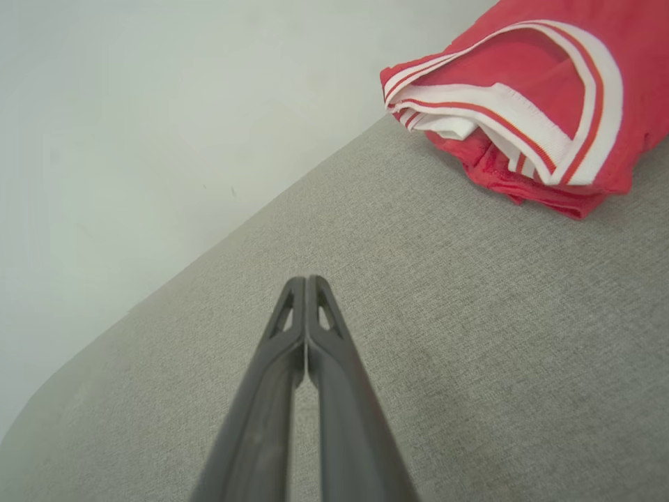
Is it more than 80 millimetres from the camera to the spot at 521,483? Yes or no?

Yes.

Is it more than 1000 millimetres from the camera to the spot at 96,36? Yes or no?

No.

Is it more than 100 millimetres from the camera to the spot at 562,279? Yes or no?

Yes.

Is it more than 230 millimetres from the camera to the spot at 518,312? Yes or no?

No.

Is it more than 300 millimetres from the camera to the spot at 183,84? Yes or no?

Yes.

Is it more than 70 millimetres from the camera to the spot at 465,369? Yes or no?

Yes.

